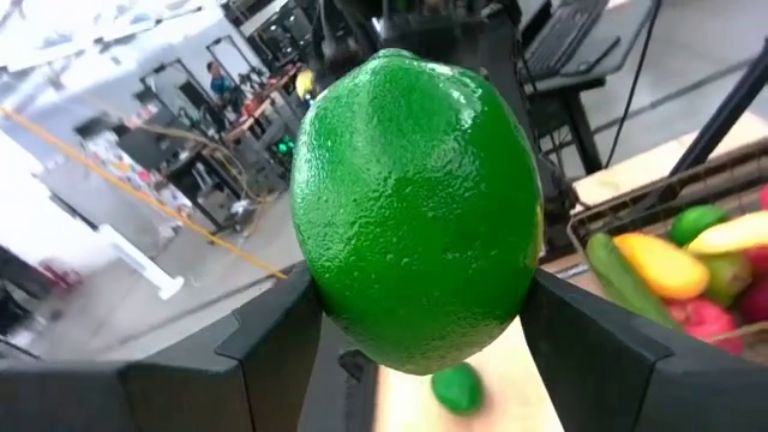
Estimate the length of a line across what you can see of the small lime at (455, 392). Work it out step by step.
Physical span ≈ 6.5 cm
Edge pixels: (436, 399), (483, 383)
Span in the image = sqrt((483 - 436)^2 + (399 - 383)^2) = 50 px
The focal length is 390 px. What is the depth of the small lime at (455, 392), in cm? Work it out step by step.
Depth = focal length * physical span / span in the image = 390 * 6.5 / 50 = 50.7 cm
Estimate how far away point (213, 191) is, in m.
4.492
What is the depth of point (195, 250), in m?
4.568
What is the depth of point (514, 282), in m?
0.088
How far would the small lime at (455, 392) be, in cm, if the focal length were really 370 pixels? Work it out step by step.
Depth = focal length * physical span / span in the image = 370 * 6.5 / 50 = 48.1 cm
